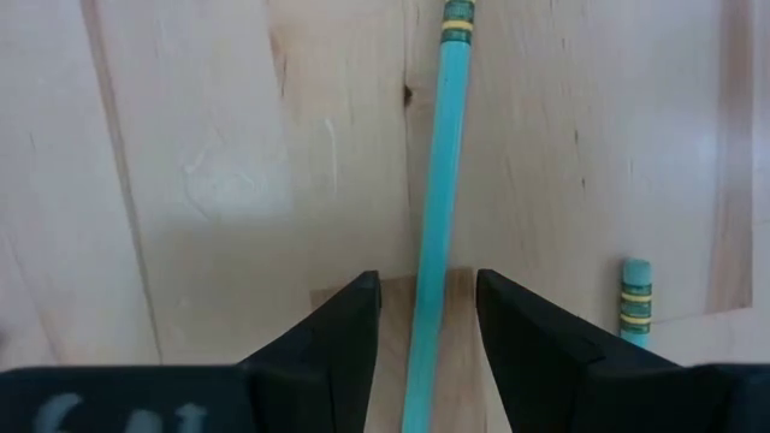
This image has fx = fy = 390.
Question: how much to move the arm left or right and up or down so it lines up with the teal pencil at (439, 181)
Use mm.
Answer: 3 millimetres to the right; 31 millimetres up

